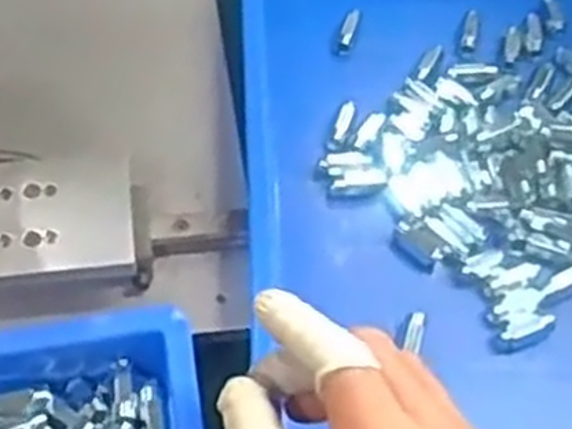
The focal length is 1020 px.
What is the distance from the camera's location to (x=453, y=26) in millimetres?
597

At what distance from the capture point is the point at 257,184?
0.471m

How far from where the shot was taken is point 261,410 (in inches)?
14.63

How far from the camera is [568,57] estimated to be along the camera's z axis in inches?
23.04

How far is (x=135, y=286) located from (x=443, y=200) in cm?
16.5

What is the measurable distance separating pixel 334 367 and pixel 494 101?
0.855 ft

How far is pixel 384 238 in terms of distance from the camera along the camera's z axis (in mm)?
522

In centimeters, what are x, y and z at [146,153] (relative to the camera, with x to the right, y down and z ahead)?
(-7.0, -3.1, 51.0)

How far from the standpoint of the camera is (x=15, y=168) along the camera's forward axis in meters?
0.465

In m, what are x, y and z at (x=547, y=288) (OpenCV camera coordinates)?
(0.124, 0.034, 0.506)

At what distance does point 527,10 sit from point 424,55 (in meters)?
0.071

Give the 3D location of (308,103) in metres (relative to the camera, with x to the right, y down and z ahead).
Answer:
(0.012, -0.061, 0.561)

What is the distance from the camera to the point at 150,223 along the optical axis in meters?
0.481

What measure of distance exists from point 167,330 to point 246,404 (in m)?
0.085

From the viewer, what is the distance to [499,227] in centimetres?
51.9

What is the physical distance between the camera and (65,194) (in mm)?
460

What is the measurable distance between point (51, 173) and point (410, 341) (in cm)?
18.3
